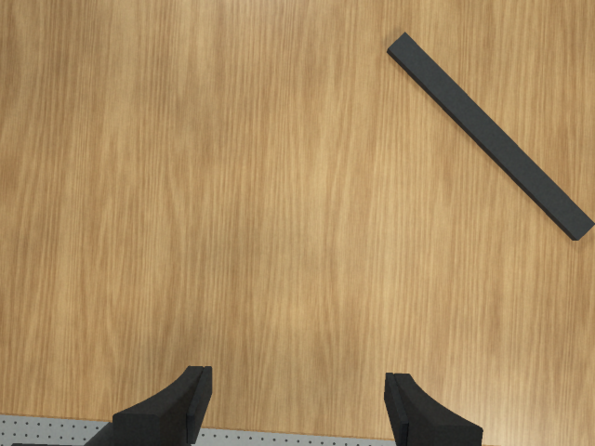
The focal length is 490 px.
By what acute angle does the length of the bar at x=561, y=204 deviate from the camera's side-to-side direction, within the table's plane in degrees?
46
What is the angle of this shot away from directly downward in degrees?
2
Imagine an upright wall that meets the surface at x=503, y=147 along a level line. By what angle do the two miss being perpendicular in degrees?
0
